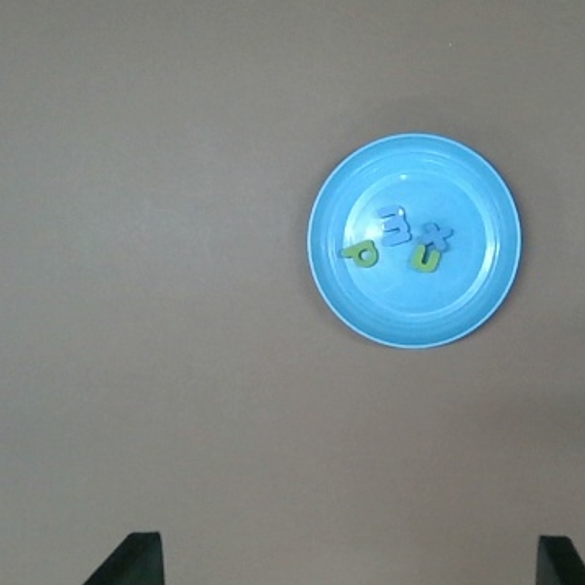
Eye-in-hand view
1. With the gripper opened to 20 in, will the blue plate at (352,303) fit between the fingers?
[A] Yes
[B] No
[A] Yes
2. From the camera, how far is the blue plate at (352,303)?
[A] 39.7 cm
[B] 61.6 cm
[B] 61.6 cm
